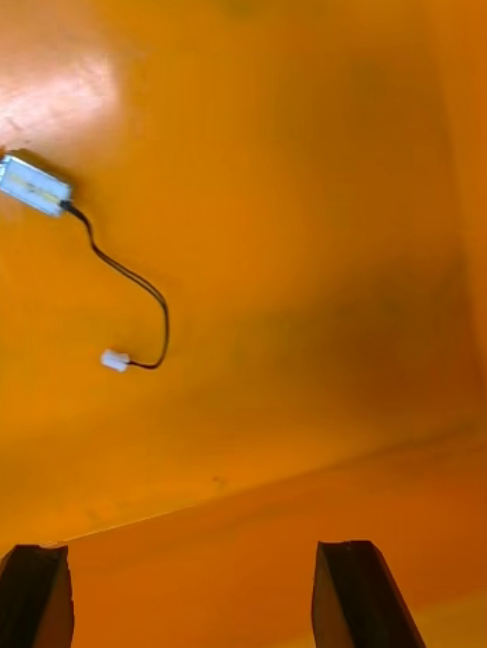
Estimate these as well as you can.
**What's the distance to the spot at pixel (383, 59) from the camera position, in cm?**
16.4 cm.

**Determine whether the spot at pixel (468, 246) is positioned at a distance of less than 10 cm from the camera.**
no

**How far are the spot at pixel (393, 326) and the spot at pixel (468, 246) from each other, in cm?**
Roughly 3.7 cm in a straight line.

